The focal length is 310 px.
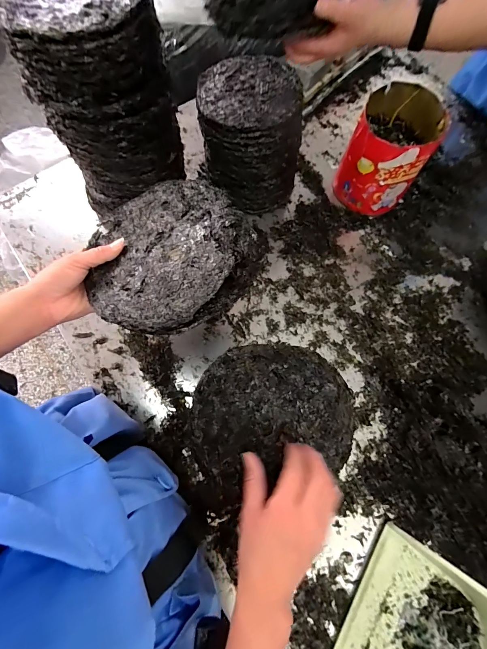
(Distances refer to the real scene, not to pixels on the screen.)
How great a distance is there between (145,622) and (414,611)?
0.507m

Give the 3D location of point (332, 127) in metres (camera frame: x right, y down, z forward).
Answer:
(0.235, -0.523, 0.834)

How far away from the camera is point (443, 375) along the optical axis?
615 millimetres

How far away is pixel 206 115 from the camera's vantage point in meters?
0.584

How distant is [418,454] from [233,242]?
499 millimetres

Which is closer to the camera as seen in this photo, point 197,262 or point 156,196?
point 197,262

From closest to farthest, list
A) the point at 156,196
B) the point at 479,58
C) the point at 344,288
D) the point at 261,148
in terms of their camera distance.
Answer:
the point at 156,196 < the point at 261,148 < the point at 344,288 < the point at 479,58

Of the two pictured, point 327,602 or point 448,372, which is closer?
point 327,602

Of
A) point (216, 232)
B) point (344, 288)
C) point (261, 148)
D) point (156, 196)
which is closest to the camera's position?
point (216, 232)

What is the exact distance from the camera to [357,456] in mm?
567

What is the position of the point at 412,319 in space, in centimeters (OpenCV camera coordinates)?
(35.3, -1.0, 65.6)

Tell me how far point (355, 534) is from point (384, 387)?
0.847 ft

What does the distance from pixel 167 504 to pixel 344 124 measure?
37.48 inches

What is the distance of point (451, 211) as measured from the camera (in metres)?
0.751

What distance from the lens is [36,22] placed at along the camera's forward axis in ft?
1.230

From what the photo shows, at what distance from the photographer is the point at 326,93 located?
856 mm

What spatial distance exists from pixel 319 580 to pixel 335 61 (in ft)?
3.806

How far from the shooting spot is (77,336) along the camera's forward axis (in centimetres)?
62.6

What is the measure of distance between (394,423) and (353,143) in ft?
1.807

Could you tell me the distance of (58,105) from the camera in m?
0.447

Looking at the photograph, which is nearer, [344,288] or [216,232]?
[216,232]

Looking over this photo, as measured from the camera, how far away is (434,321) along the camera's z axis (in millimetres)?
657

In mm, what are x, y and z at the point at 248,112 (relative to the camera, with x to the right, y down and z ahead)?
(9, -389, 576)
